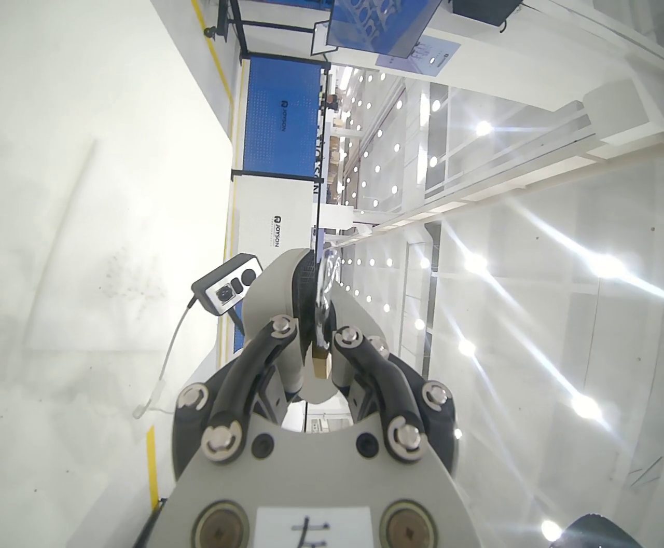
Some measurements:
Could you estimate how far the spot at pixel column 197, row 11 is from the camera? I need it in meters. 1.700 meters
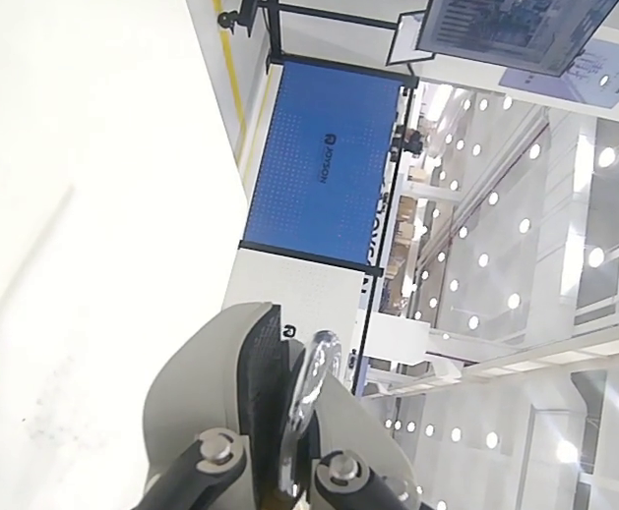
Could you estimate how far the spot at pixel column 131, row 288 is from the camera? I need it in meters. 0.400 meters
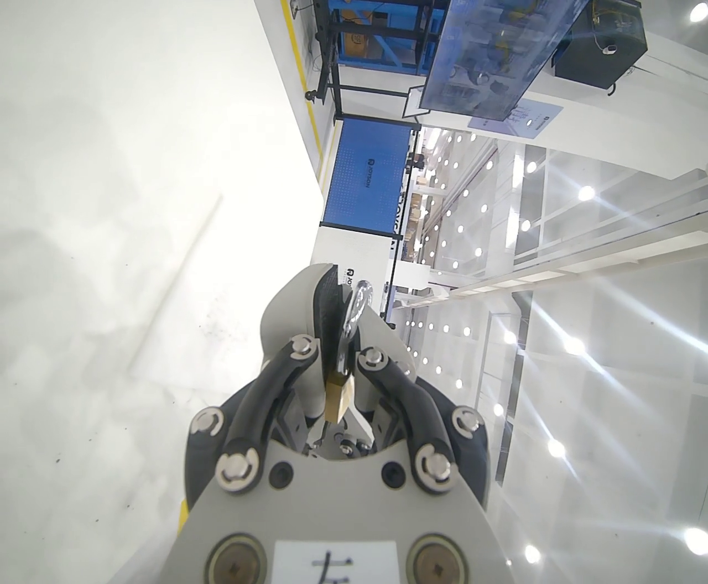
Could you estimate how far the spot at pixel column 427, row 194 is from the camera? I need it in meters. 5.574 meters
